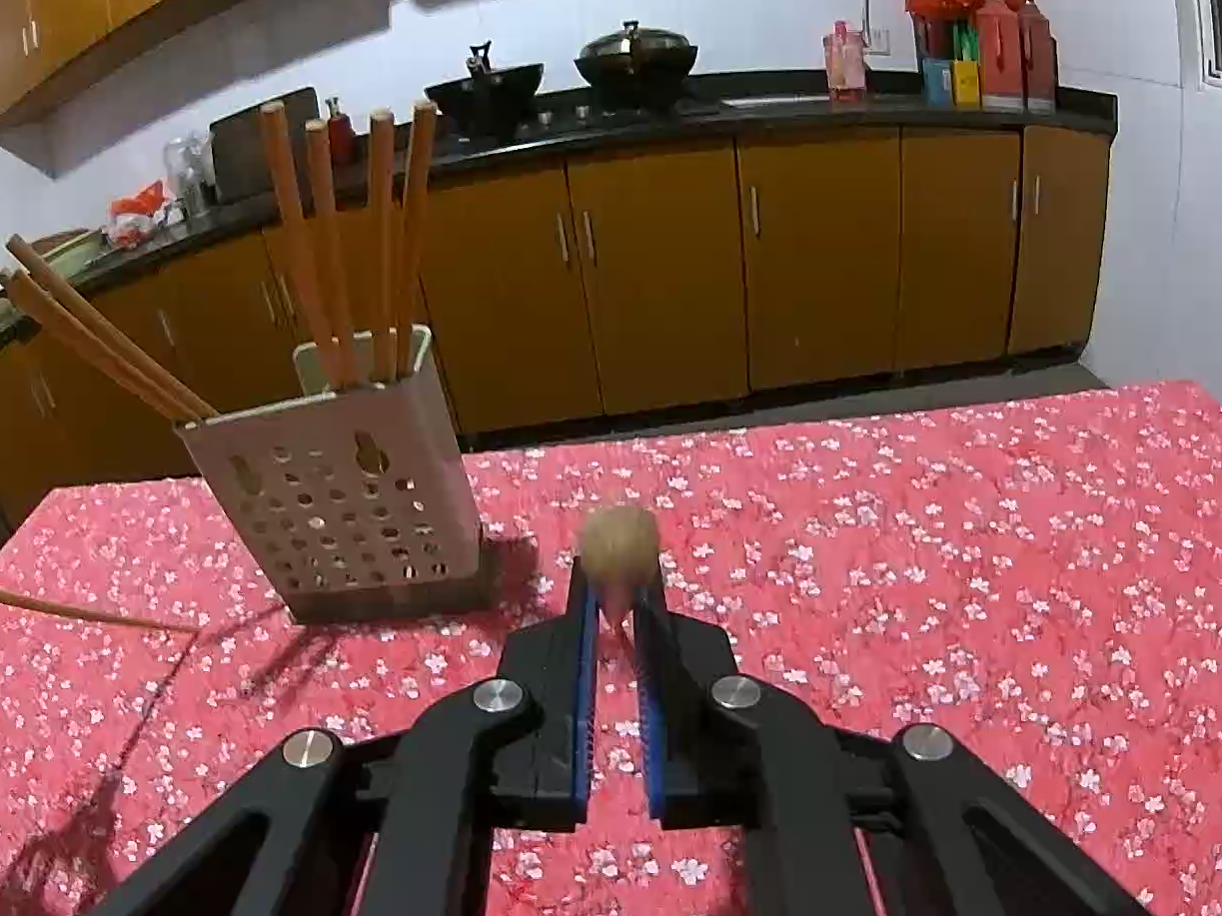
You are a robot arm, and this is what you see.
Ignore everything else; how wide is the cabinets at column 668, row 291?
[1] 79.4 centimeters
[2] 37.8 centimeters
[2]
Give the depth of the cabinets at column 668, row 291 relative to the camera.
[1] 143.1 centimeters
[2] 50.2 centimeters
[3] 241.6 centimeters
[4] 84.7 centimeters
[1]
